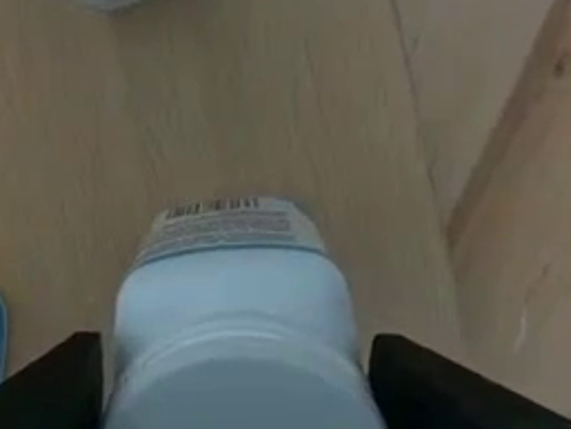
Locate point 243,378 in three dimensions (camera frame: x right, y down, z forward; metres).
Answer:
(-0.005, 0.020, 0.085)

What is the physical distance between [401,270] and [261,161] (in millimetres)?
41

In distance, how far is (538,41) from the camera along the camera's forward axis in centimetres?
21.0

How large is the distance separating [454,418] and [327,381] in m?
0.015

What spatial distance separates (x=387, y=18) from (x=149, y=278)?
87 millimetres

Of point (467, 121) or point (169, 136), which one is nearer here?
point (169, 136)

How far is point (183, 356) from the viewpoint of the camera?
86 millimetres

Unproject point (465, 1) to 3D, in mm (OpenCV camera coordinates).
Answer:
(48, -58, 206)

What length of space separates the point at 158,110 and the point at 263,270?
0.069 meters

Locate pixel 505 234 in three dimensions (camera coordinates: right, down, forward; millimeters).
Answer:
(62, 6, 219)

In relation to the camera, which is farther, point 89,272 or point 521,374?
point 521,374

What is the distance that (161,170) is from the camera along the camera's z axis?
165 millimetres

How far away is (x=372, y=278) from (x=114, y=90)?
7.4 cm

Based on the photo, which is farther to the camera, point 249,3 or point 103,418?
point 249,3

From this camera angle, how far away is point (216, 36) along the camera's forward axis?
0.527ft

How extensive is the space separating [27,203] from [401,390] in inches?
4.12

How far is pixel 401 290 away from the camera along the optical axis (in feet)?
0.569

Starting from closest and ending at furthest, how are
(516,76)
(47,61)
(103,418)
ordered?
(103,418) < (47,61) < (516,76)

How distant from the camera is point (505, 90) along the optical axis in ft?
0.694

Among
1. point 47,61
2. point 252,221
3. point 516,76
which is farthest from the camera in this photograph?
point 516,76

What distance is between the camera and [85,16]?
0.158 metres

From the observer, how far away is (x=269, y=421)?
85mm

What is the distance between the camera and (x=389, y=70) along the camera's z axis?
16.4 centimetres
